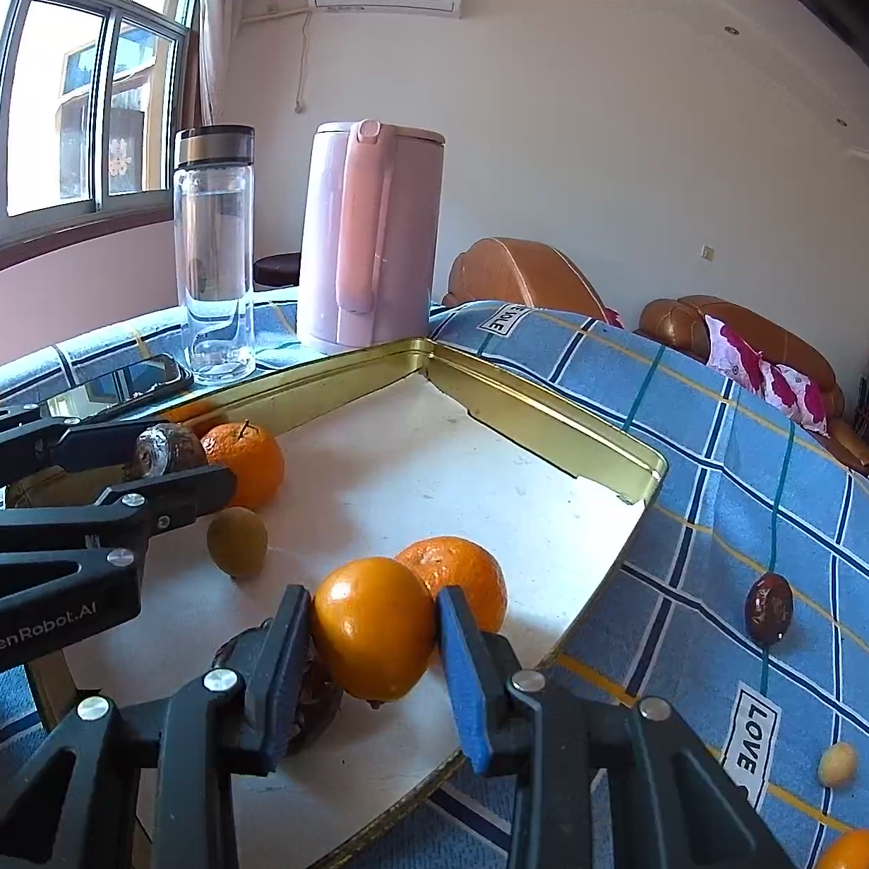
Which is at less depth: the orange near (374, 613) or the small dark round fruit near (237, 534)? the orange
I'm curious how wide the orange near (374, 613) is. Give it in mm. ~33 millimeters
